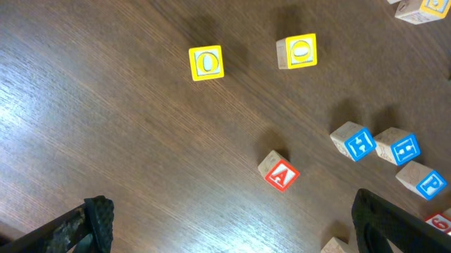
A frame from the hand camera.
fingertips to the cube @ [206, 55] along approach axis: 6 inches
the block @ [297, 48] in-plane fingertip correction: right 3 inches; up 2 inches
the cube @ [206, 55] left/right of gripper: left
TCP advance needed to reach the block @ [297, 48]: 6 inches
